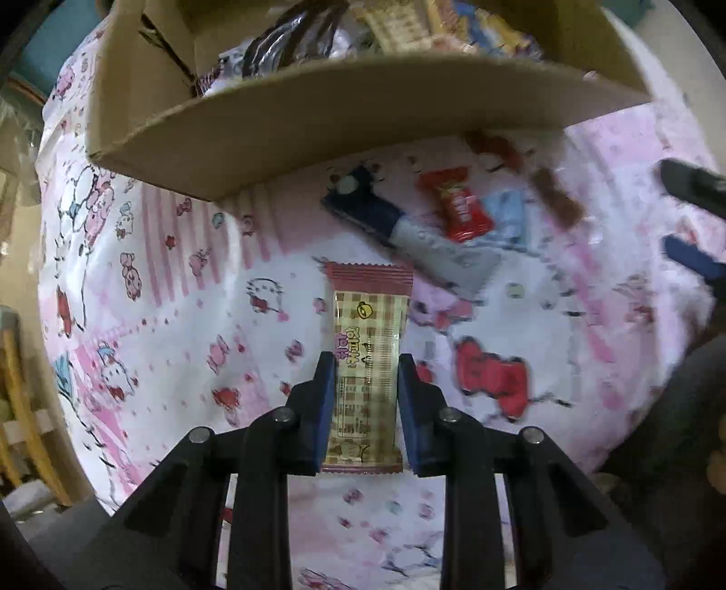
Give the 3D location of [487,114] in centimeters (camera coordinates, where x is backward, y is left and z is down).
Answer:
(-11.1, -6.2, -9.0)

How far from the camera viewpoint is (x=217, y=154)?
0.078 meters

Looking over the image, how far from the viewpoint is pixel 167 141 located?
5.5 cm

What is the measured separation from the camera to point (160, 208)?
0.127 metres

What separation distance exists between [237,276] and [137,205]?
0.293 ft

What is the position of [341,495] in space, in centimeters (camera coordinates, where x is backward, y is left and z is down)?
(-11.5, 1.2, 10.5)

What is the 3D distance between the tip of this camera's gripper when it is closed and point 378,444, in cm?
3.9

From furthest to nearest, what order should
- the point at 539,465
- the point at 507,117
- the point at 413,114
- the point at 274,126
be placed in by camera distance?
the point at 507,117
the point at 413,114
the point at 274,126
the point at 539,465

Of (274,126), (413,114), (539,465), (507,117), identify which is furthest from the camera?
(507,117)

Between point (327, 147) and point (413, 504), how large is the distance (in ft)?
0.607

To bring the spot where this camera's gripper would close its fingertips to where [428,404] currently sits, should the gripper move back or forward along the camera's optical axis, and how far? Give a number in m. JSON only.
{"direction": "back", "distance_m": 0.047}

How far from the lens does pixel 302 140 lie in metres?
0.097

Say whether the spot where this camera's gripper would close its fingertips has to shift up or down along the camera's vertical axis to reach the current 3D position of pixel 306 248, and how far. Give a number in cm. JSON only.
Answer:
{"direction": "up", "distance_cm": 5.6}

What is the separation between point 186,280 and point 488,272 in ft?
0.522

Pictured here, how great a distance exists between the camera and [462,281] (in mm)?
134

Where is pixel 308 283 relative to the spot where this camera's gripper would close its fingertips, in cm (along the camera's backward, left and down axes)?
(-0.2, 2.7, -3.8)

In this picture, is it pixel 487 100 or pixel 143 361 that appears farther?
pixel 143 361

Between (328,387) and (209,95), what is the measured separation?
96mm

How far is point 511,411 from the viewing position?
12.8 centimetres

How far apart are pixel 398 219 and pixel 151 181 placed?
10.7 centimetres

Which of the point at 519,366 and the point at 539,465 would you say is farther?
the point at 519,366

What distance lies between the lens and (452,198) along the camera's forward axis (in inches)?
5.17

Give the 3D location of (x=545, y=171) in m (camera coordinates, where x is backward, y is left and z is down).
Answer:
(-0.150, -0.124, -0.082)

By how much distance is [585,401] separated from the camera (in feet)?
0.423

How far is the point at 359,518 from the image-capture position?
11.3cm

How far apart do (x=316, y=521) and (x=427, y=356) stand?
0.110m
